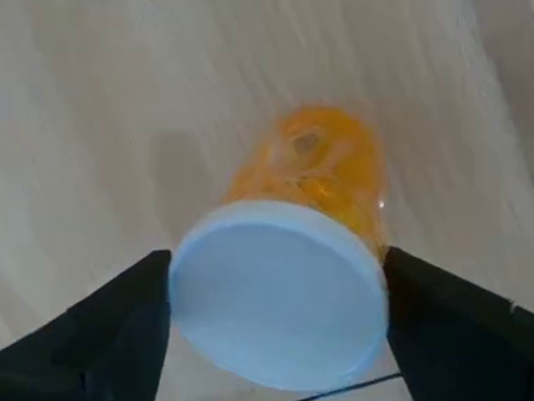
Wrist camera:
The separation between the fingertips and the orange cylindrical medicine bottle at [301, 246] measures 2.7 centimetres.
